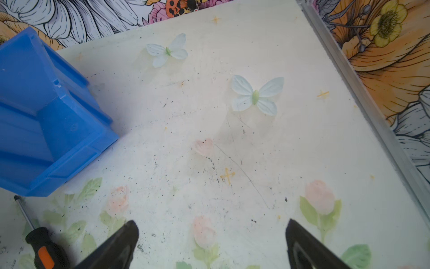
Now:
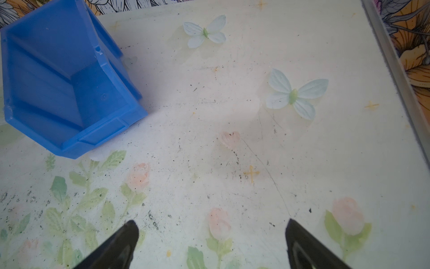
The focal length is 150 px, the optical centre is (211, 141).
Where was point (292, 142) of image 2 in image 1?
[261, 139]
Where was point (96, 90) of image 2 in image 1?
[64, 122]
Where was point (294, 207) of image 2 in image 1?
[271, 200]
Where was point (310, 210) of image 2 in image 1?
[285, 199]
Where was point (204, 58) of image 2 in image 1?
[169, 74]
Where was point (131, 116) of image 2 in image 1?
[102, 142]
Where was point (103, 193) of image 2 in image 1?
[81, 226]
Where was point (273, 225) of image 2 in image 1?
[255, 221]
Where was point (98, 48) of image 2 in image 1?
[56, 82]
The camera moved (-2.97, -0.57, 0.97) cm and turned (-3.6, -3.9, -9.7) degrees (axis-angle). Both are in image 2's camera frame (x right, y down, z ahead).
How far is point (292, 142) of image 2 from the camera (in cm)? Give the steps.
Match in image 1: (261, 139)
Lens distortion: small
Without the rotation = (261, 139) rotated by (3.6, 3.9, 9.7) degrees = (273, 139)
Shift in x = 273 - 292 = -19 px
Pixels from centre = 273 - 211 = 62 px
Depth = (focal length * move right - pixels from centre * move ahead) / shift = (150 * (-2.97) - 62 * 0.97) / (-19) = (-445.5 - 60.14) / (-19) = -505.64 / (-19) = 26.6 cm
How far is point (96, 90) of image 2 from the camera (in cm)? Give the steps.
Match in image 1: (64, 122)
Lens distortion: small
Without the rotation = (64, 122) rotated by (3.6, 3.9, 9.7) degrees = (87, 91)
Shift in x = 87 - 96 = -9 px, too small to triangulate
Depth by eye ≈ 34.5 cm
